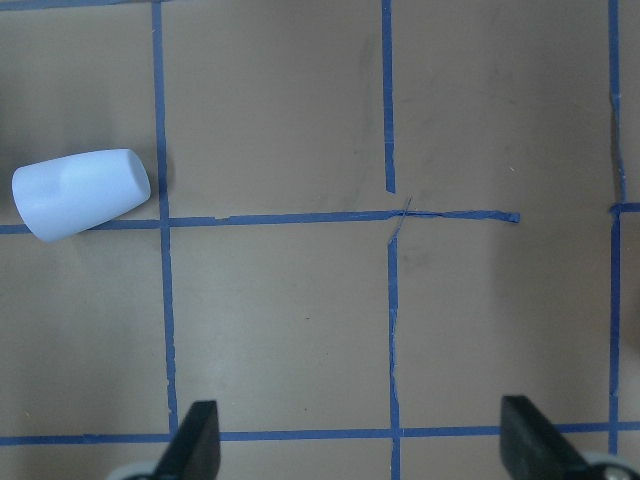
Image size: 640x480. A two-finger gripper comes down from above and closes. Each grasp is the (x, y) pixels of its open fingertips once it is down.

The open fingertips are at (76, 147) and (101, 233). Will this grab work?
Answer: Yes

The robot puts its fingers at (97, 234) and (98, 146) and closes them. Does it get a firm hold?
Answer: Yes

